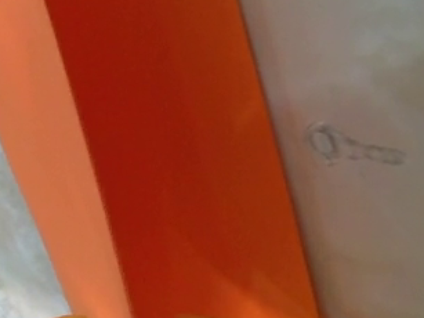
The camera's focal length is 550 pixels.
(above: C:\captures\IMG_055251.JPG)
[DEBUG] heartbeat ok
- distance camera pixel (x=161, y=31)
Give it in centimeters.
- 8.0 cm
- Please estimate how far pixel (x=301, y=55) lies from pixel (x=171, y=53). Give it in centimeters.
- 2.0 cm
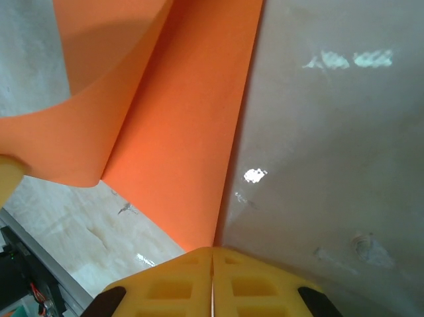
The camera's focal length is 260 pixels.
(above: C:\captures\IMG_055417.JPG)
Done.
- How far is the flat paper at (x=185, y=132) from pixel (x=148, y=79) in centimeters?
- 2.3 cm
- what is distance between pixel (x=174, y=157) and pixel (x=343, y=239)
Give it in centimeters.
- 5.8 cm
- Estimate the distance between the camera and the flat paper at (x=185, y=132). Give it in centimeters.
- 8.6 cm
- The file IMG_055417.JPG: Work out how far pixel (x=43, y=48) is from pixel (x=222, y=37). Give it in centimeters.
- 11.5 cm
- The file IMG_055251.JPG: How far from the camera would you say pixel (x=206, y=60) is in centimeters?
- 7.9 cm
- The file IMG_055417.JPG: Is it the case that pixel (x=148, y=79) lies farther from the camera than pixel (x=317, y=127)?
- Yes
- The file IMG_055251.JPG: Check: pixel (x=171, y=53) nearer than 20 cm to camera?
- Yes
